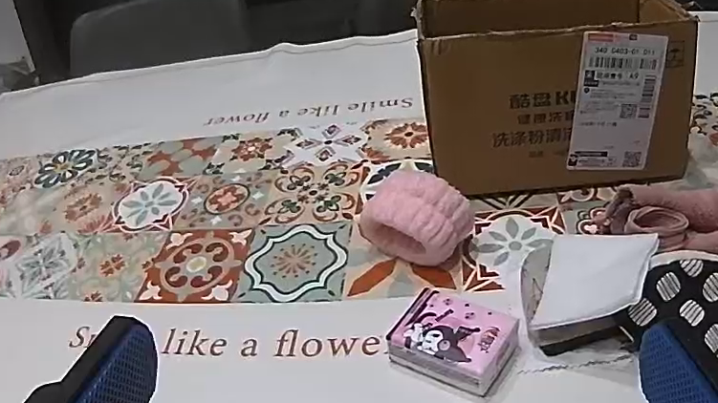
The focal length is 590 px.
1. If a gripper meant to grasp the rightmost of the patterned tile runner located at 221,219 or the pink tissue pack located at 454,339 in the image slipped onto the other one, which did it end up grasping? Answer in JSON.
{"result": "the patterned tile runner"}
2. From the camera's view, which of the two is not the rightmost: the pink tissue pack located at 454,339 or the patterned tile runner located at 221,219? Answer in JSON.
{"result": "the patterned tile runner"}
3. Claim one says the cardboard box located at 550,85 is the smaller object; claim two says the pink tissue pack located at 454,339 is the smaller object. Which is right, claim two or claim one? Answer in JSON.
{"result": "claim two"}
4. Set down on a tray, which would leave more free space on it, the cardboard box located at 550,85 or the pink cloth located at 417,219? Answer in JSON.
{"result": "the pink cloth"}
